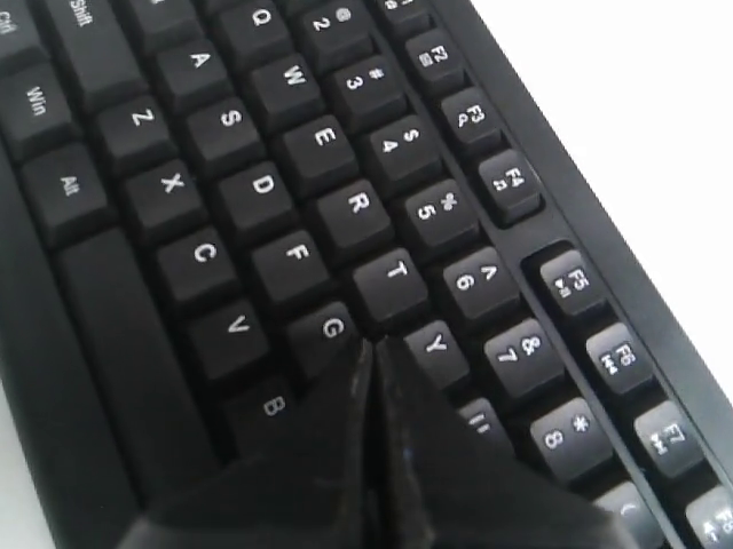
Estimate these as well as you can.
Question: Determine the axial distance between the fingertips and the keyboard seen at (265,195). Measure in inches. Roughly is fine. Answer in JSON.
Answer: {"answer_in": 1}

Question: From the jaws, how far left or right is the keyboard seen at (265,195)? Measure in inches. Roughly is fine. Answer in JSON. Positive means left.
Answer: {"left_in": 1}

